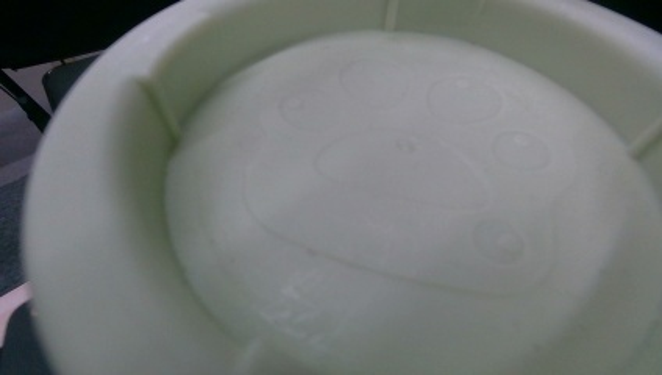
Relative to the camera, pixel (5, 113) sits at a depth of 121.8 cm.
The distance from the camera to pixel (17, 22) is 61.7 cm.
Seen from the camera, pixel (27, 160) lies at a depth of 129.5 cm.
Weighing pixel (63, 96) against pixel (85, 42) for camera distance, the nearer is pixel (85, 42).
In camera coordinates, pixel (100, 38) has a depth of 70.9 cm.
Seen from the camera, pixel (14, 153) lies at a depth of 129.0 cm.
